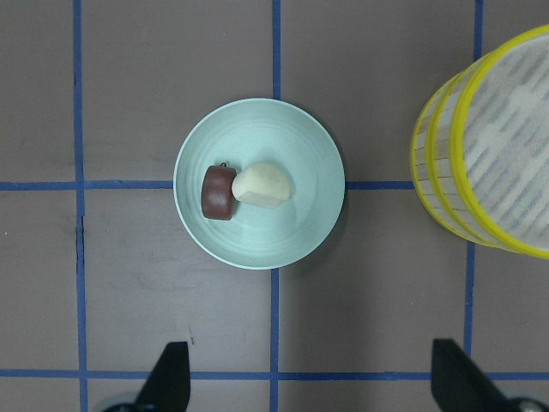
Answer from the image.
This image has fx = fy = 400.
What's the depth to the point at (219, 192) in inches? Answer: 17.7 inches.
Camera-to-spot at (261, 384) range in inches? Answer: 19.7 inches.
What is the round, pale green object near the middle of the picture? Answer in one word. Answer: Plate
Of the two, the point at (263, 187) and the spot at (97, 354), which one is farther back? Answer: The spot at (97, 354).
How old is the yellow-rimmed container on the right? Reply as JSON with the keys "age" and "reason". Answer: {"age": null, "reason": "The photo does not show how old the container is."}
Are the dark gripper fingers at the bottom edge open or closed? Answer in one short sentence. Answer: The gripper fingers are open.
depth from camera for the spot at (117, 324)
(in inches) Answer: 19.6 inches.
